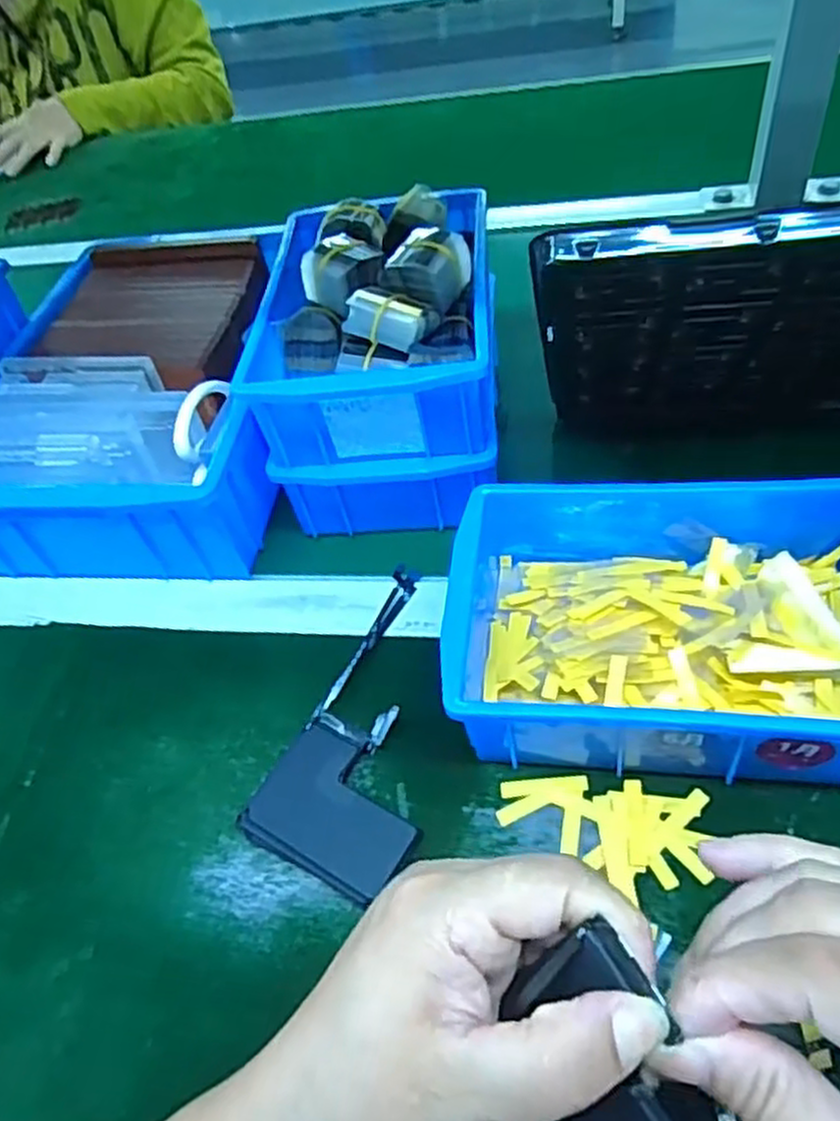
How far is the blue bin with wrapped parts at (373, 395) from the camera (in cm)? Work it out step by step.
Opposite edges: (323, 206), (323, 466)
Actual span ≈ 15.5 cm
Span in pixels = 466 - 206 = 260 px
Focal length ≈ 760 px
Depth = focal length × actual span / span in pixels = 760 × 15.5 / 260 = 45.3 cm
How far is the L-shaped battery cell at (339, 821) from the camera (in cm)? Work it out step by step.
Opposite edges: (270, 771), (401, 864)
Actual span ≈ 7.5 cm
Span in pixels = √((401 - 270)² + (864 - 771)²) = 161 px
Depth = focal length × actual span / span in pixels = 760 × 7.5 / 161 = 35.4 cm
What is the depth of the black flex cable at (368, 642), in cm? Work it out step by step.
Opposite edges: (406, 570), (317, 722)
Actual span ≈ 9.5 cm
Span in pixels = √((406 - 317)² + (722 - 570)²) = 176 px
Depth = focal length × actual span / span in pixels = 760 × 9.5 / 176 = 41.0 cm
